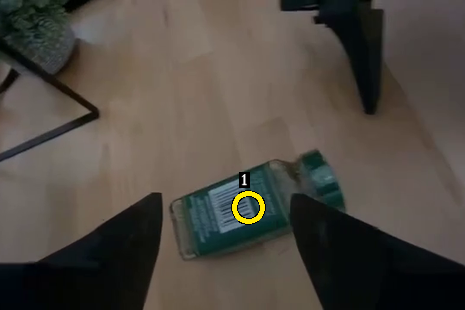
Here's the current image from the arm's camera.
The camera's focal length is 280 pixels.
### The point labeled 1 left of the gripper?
No

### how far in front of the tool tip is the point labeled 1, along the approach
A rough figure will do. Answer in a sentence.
The point labeled 1 is 51mm ahead.

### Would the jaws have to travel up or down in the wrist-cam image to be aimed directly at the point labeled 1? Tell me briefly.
Down, as the camera sees it.

